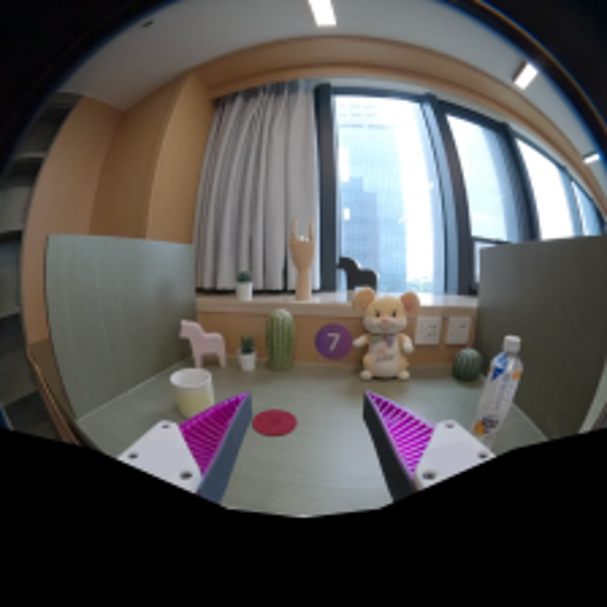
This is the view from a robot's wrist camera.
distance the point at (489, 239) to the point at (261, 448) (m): 1.53
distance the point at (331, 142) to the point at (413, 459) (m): 1.44
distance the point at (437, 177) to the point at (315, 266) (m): 1.03
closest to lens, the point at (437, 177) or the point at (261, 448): point at (261, 448)
